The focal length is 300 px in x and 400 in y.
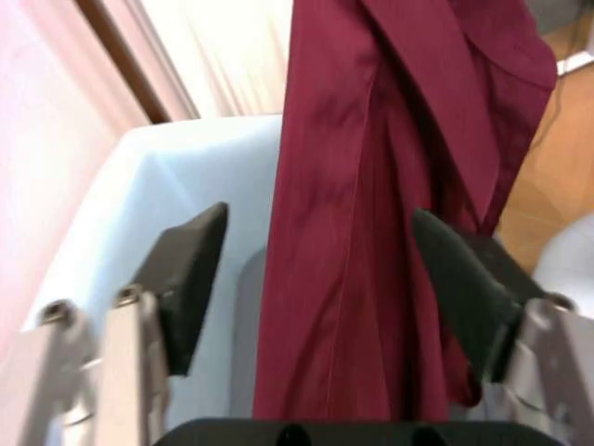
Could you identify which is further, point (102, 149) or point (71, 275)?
point (102, 149)

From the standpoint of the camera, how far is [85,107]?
69.5 centimetres

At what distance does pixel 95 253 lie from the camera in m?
0.50

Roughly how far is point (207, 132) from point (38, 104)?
0.32 m

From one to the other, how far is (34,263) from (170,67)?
0.78m

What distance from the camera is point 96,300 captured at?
0.47 m

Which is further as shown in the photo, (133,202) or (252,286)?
(252,286)

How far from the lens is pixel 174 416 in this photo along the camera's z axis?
544 mm

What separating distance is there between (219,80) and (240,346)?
30.98 inches

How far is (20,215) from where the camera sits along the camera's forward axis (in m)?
0.50

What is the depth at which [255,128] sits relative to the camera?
0.69m

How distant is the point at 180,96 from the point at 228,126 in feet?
2.00

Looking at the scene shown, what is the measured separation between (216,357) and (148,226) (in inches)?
10.48

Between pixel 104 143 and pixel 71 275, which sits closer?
pixel 71 275

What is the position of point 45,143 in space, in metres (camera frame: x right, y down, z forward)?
(-0.475, -0.118, 0.572)

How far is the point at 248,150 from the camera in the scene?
697mm

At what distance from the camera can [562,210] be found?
972 mm

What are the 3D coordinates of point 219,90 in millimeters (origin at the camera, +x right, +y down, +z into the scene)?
(-298, -402, 1197)

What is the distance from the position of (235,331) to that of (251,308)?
61 mm

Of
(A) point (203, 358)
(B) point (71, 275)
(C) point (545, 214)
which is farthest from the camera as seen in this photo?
(C) point (545, 214)

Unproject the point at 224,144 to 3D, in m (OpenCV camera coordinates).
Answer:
(-0.160, -0.138, 0.687)

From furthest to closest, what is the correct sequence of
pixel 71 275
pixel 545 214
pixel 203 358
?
pixel 545 214
pixel 203 358
pixel 71 275

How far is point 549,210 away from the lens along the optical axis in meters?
0.99
